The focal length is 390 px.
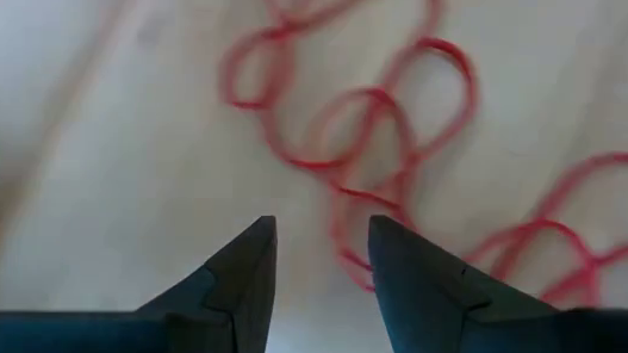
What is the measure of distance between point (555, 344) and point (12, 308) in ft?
0.533

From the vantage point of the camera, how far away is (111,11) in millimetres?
131

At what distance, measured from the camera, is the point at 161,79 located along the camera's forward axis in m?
0.130

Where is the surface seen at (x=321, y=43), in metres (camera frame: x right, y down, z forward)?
(0.002, -0.044, 0.128)

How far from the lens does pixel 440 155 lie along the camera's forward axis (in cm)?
12.6

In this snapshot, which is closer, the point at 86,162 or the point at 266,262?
the point at 266,262

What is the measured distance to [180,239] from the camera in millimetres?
129

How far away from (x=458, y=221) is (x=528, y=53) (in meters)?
0.058

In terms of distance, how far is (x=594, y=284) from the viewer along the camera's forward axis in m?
0.123

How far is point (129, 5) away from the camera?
0.430 ft

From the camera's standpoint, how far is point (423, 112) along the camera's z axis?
4.97 inches

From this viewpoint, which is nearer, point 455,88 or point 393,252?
point 393,252

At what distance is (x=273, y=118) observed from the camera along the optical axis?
128mm

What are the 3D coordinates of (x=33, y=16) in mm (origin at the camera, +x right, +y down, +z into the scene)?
(-102, -58, 132)

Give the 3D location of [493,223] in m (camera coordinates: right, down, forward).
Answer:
(0.056, 0.015, 0.125)

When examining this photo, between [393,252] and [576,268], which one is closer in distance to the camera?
[393,252]

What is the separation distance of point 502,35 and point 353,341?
0.109m

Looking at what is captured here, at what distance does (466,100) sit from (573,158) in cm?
3.7

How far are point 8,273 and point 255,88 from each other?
0.110m

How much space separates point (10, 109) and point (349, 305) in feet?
0.455

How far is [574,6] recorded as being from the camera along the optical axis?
12.4 centimetres
